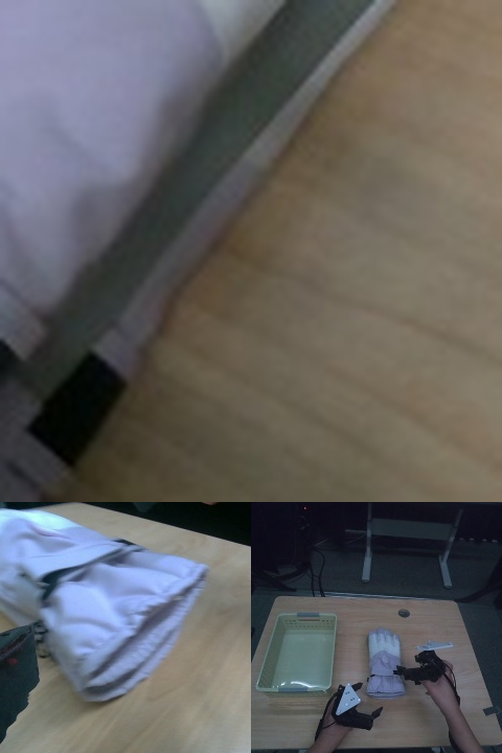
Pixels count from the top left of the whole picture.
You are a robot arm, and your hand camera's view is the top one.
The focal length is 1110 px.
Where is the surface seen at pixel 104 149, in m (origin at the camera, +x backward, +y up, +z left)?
(-0.137, 0.013, 0.018)

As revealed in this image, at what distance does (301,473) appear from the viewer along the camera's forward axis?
7.34 inches

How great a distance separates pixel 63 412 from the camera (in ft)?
0.548

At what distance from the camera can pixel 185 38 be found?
14.1cm

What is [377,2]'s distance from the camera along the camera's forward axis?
0.201 metres

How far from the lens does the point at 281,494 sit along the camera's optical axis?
0.185 meters

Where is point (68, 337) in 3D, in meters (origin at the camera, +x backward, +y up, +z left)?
(-0.164, -0.013, 0.027)

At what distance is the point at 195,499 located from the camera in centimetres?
18.4

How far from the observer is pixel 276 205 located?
7.98 inches

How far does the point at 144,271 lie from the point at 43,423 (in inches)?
1.09

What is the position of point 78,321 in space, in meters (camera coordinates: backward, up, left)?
(-0.165, -0.011, 0.026)

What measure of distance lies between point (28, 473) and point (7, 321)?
4.1 cm

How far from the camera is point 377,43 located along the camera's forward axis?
0.215m

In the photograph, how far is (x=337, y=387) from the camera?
0.629 feet
